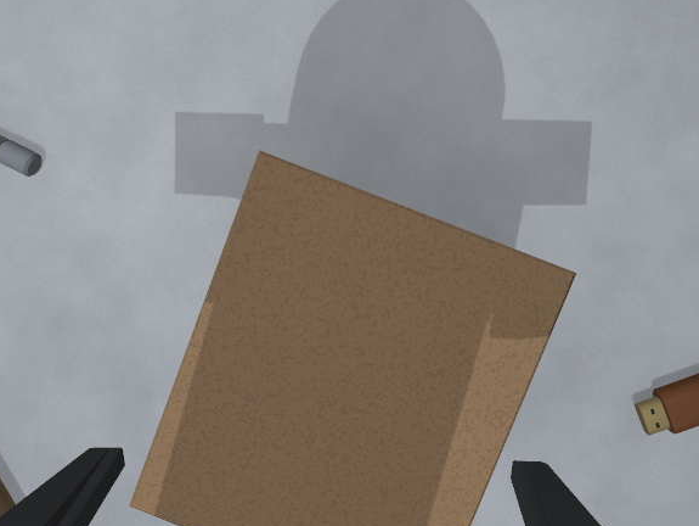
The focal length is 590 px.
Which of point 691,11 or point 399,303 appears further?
point 691,11

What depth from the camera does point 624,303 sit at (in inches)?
8.44

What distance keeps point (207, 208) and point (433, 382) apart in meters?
0.117

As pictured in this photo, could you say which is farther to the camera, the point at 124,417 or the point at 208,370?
the point at 124,417

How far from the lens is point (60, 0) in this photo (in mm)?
219

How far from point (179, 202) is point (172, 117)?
0.032 m

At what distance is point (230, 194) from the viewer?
22.0 cm

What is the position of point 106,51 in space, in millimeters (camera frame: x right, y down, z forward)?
(-91, -79, 219)

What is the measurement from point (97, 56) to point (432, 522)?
0.646 ft

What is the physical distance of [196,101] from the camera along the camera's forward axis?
21.9 centimetres

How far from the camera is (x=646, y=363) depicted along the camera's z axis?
0.707ft

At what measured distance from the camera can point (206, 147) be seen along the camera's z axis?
220 mm

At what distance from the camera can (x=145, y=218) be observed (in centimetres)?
22.3

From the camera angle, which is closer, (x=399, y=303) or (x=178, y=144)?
(x=399, y=303)

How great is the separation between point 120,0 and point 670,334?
23.8 cm

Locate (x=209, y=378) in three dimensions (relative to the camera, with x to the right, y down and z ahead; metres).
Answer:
(-0.036, 0.030, 0.151)

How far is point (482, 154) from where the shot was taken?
8.41 inches
